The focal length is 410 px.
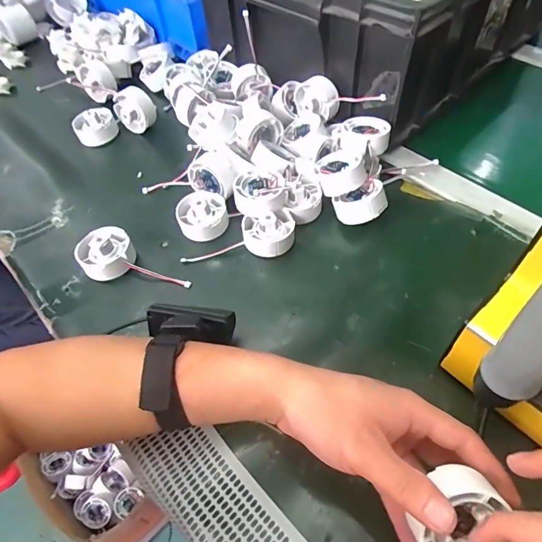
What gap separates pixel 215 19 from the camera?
1.949 ft

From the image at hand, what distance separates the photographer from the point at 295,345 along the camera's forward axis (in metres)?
0.368

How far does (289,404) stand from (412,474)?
0.081m

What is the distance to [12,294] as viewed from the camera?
2.477ft

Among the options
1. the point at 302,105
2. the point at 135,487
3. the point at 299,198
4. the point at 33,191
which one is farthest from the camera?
the point at 135,487

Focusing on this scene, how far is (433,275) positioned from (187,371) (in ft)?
0.840

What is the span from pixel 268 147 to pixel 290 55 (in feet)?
0.579

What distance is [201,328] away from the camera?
1.060 ft

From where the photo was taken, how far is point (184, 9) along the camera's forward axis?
0.599m

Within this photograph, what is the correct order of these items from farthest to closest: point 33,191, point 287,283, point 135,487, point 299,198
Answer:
point 135,487, point 33,191, point 299,198, point 287,283

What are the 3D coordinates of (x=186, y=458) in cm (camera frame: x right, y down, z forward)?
(-6.5, 14.5, 31.6)

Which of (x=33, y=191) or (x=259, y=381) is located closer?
(x=259, y=381)

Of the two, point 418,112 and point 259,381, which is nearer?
point 259,381

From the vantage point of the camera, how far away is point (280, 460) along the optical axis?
306 mm

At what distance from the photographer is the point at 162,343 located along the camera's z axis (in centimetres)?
29.8

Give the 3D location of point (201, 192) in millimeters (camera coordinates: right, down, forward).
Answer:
(-78, -88, 464)

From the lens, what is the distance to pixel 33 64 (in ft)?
2.368

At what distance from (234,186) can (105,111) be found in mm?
267

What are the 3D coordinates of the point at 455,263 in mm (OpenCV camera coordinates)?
(183, -8, 408)

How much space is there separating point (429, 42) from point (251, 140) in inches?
8.51

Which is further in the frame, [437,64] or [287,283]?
[437,64]

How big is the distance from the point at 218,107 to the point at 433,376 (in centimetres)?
39.8

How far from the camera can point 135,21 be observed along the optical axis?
26.19 inches
